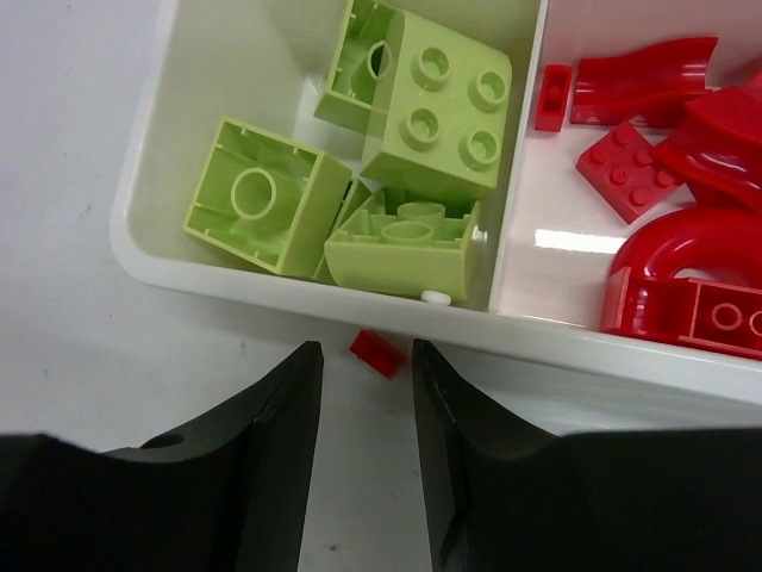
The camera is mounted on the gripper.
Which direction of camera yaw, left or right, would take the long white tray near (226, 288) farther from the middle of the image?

right

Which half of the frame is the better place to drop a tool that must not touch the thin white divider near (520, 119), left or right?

left

